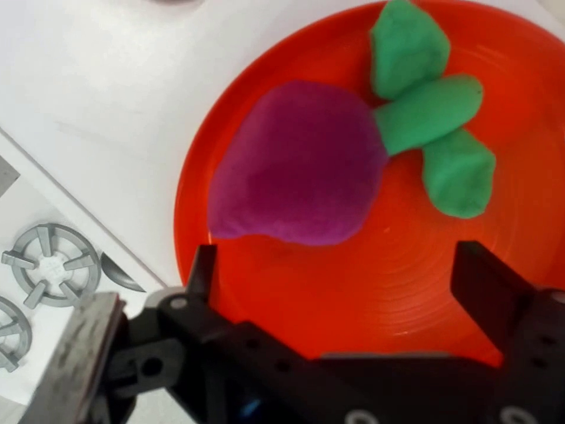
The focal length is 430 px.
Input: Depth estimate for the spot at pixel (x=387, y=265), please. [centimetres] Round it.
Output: 21 cm
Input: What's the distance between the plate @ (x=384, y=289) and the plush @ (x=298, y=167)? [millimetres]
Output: 88 mm
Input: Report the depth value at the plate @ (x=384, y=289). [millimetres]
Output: 210 mm
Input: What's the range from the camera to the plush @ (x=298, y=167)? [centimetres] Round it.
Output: 15 cm
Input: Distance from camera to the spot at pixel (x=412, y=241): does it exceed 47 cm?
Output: no
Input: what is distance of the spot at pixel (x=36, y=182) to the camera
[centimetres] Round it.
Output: 20 cm
